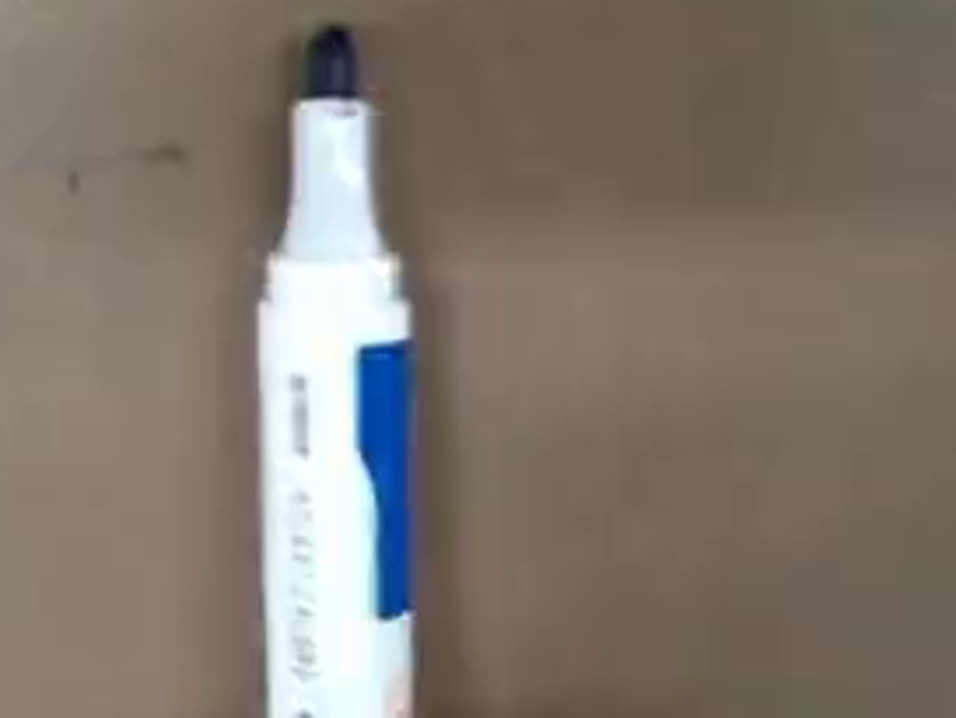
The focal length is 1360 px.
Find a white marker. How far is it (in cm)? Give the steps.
Pixel: (337, 632)
Endpoints: (263, 650), (410, 648)
Size in the image = sqrt((410 - 263)^2 + (650 - 648)^2) = 147 px
Physical size: about 1.5 cm
Distance = focal length * physical size / size in the image = 1360 * 1.5 / 147 = 13.9 cm
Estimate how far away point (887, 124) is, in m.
0.138
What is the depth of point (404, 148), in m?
0.138
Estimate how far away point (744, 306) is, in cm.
14.4
